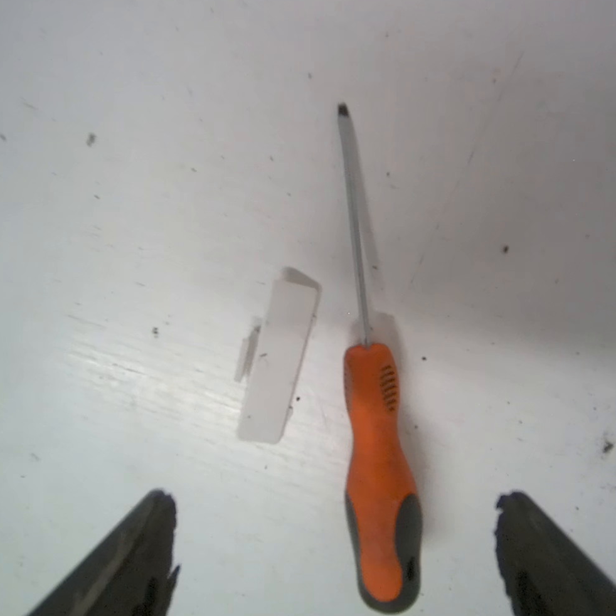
Prompt: Could you tell me the width of the white compartment cover?
Response: 2.3cm

Prompt: Checking: how far is the orange-handled screwdriver at (381, 468) from my camera right now?
Response: 13.6cm

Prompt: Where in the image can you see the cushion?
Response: not visible

